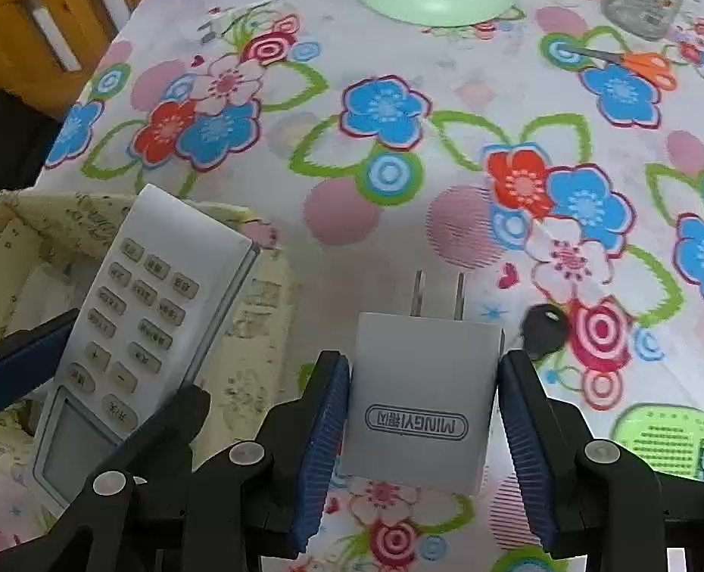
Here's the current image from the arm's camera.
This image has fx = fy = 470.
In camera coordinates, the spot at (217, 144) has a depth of 0.356 meters.
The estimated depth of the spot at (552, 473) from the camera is 0.072 meters.
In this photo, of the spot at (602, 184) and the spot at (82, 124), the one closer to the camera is the spot at (602, 184).
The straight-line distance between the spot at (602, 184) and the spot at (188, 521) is 0.347 meters.
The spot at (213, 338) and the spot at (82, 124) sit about 0.378 meters from each other.
